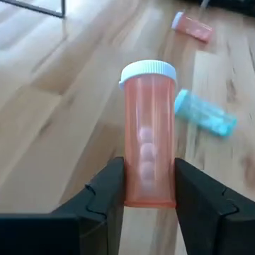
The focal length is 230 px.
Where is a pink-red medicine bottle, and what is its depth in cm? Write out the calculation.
Location: (149, 134)
Edge pixels: (147, 60), (147, 207)
Span in the image = 207 - 60 = 147 px
Actual span ≈ 6.6 cm
Distance from the camera = focal length · actual span / span in the image = 230 · 6.6 / 147 = 10.3 cm
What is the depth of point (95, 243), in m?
0.043
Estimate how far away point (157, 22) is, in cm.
37.6
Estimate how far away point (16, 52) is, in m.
0.266
